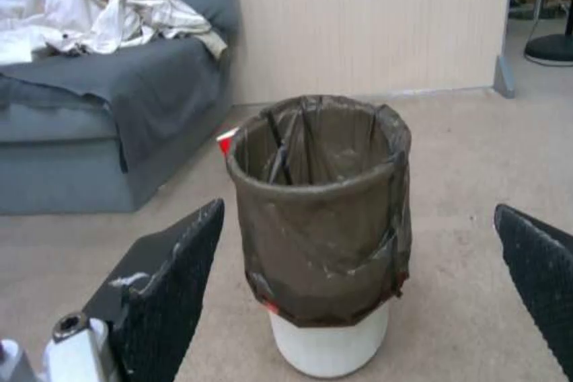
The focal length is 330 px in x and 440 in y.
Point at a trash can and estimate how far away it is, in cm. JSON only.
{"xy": [317, 165], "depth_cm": 58.2}
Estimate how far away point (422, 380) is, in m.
0.467
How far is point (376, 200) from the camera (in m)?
0.380
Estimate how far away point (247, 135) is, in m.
0.494
